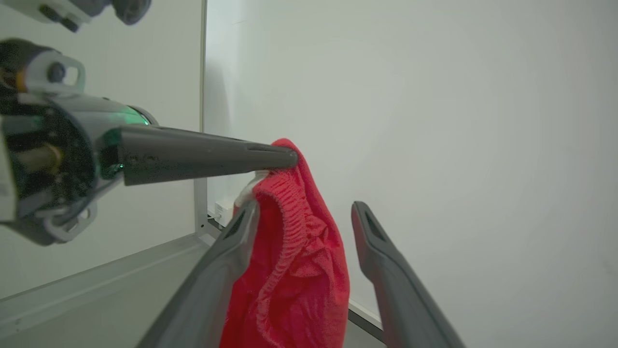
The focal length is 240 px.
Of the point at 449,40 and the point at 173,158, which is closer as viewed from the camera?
the point at 173,158

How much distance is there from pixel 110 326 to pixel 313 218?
2.275 feet

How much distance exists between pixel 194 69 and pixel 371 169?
537 mm

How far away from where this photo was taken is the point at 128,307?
59.4 cm

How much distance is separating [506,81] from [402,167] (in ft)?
0.805

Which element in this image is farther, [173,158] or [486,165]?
[486,165]

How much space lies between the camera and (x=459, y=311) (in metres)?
0.537

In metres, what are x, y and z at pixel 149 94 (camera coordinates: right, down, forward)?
(-0.409, -0.253, 0.600)

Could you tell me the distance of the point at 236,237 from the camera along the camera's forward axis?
85mm

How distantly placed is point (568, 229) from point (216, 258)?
1.923 ft

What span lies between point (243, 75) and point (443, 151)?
2.320 ft

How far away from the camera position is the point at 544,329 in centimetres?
43.7

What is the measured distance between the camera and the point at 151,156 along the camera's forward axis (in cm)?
9.7

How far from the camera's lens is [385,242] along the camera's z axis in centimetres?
8.3

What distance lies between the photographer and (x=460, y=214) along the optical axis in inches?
19.65

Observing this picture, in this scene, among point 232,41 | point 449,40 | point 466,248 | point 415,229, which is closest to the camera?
point 449,40

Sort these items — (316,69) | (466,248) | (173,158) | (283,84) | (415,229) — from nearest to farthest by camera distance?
1. (173,158)
2. (466,248)
3. (415,229)
4. (316,69)
5. (283,84)

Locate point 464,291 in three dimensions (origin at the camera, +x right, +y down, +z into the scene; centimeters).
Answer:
(35.5, 22.4, 52.3)

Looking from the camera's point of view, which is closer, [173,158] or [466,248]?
[173,158]

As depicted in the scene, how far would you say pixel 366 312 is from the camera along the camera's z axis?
696mm

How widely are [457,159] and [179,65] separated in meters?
0.701

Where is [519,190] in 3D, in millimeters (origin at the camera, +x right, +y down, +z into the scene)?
(397, -5, 427)

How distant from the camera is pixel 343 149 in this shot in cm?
65.1
